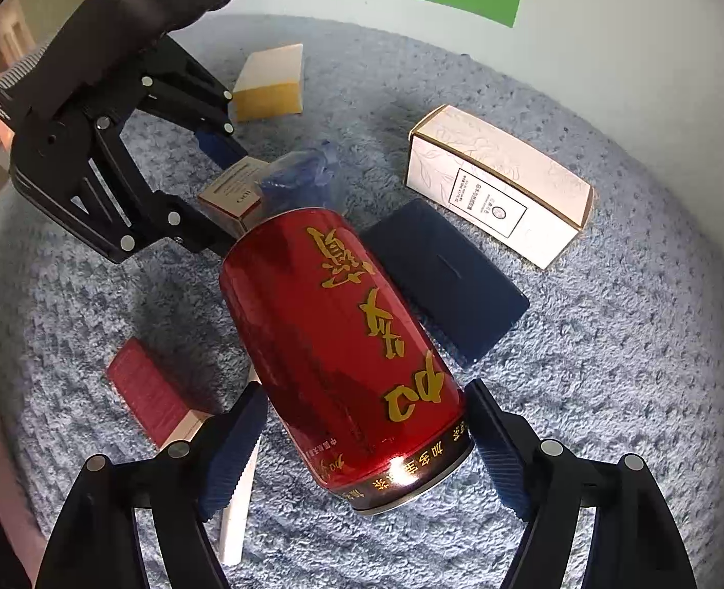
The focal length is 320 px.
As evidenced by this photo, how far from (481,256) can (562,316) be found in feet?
0.227

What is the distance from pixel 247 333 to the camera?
108mm

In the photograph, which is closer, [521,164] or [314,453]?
[314,453]

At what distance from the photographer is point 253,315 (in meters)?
0.105

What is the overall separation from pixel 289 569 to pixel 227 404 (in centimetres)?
9.7

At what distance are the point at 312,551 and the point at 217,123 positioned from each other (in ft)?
0.790

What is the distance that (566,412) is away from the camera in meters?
0.143

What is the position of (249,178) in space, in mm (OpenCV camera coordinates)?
(-59, -62, 152)

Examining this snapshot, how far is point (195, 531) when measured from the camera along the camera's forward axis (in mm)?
45

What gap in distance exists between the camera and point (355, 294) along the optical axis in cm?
10.2

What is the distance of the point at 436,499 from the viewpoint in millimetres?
130

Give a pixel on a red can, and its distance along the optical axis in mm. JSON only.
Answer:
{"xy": [346, 341], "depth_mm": 94}

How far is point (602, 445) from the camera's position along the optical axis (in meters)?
0.134

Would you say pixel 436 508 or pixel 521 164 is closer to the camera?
pixel 436 508

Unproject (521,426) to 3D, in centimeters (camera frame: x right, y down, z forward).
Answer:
(4.7, 3.8, 7.8)

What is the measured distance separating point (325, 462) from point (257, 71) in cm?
31.3

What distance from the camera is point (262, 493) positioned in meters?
0.132

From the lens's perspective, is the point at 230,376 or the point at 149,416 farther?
the point at 230,376
